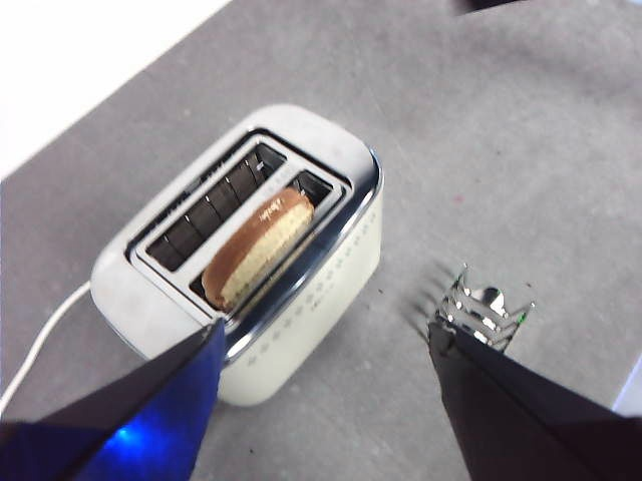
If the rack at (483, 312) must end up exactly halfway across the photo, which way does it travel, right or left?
Left
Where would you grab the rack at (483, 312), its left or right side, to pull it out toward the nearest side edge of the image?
Right
